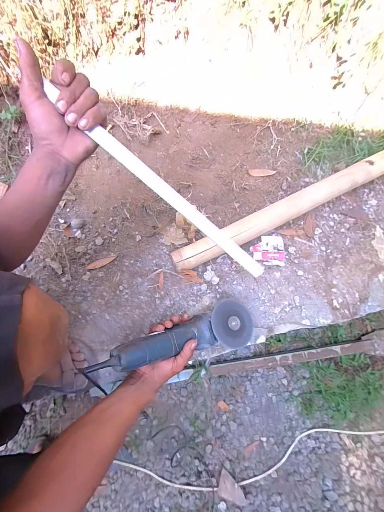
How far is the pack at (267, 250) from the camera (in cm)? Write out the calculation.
Endpoints: (249, 250), (284, 250)
Real size: about 8.9 cm
Size in pixels = 284 - 249 = 35 px
Focal length: about 230 px
Depth = focal length * real size / size in pixels = 230 * 8.9 / 35 = 58.5 cm
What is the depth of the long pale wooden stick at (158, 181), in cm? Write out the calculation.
Endpoints: (43, 87), (260, 274)
Real size: about 41.6 cm
Size in pixels = sqrt((260 - 43)^2 + (274 - 87)^2) = 286 px
Depth = focal length * real size / size in pixels = 230 * 41.6 / 286 = 33.5 cm
